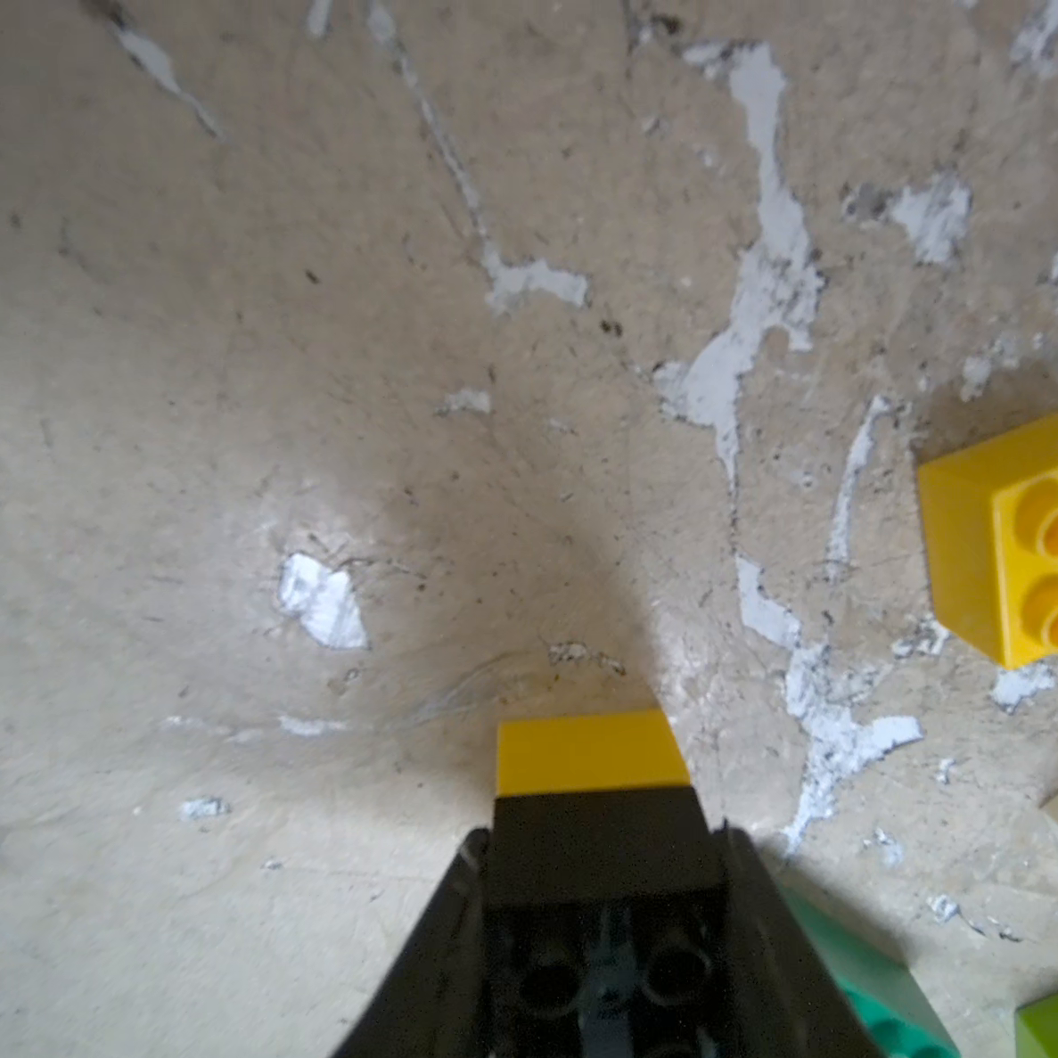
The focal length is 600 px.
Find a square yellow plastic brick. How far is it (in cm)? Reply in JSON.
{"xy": [586, 753], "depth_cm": 10.3}
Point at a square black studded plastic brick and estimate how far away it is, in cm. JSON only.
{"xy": [602, 869], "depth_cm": 7.9}
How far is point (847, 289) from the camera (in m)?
0.101
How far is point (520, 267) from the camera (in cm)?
9.1
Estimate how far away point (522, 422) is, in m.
0.098
